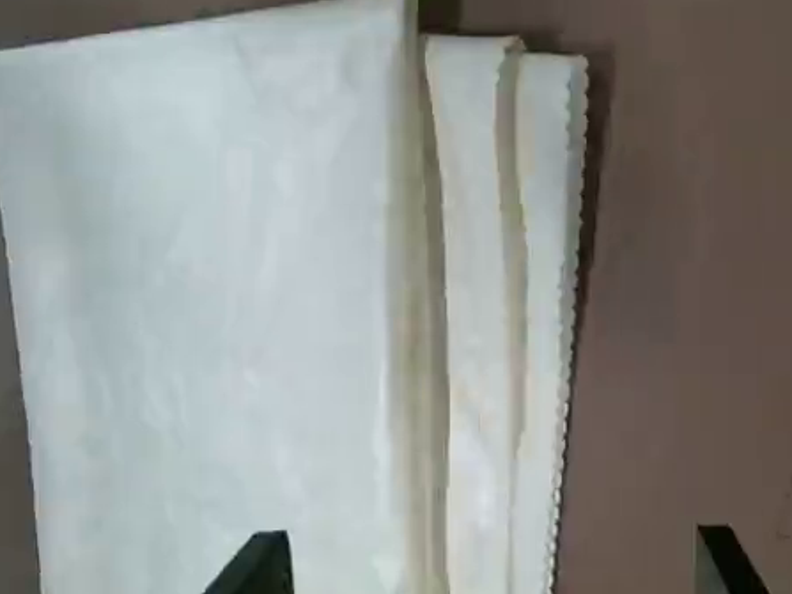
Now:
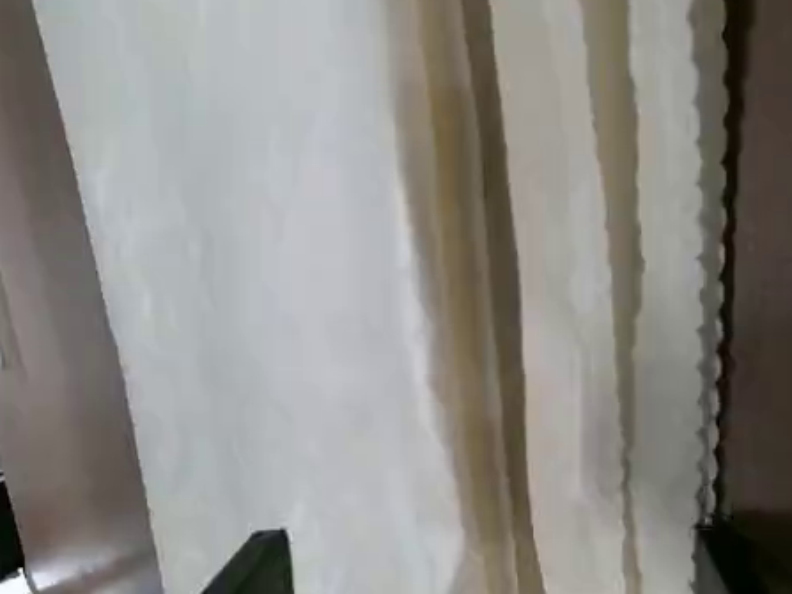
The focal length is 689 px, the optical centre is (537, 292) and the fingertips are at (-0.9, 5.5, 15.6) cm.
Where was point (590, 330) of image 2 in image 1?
[495, 441]
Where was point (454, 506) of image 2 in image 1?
[401, 544]
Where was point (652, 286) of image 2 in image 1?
[531, 417]
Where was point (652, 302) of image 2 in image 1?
[530, 426]
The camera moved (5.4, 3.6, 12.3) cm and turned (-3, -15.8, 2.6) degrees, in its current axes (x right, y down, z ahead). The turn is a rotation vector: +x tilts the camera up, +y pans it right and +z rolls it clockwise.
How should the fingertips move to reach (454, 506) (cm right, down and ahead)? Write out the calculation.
Same point in image 1: (401, 544)
Lens distortion: small
Corrected for the turn = (401, 544) rotated by (3, 15.8, -2.6) degrees = (604, 502)
Parallax in x = 604 − 454 = 150 px
Pixels from centre = 604 − 537 = 67 px
Depth = (focal length × move right − pixels from centre × move ahead) ÷ parallax = (689 × 5.4 − 67 × 12.3) ÷ 150 = (3720.6 − 824.1) ÷ 150 = 2896.5 ÷ 150 = 19.3 cm
Right of the camera = (x − centre x) × depth ÷ focal length = (454 − 537) × 19.3 ÷ 689 = -2.3 cm
Down from the camera = (y − centre y) × depth ÷ focal length = (506 − 292) × 19.3 ÷ 689 = 6.0 cm
Offset = (right, down, depth) − fingertips = (-2.3, 6.0, 19.3) − (-0.9, 5.5, 15.6) = (-1.4, 0.5, 3.7) cm
If I closed now, would that point be between the fingertips? no
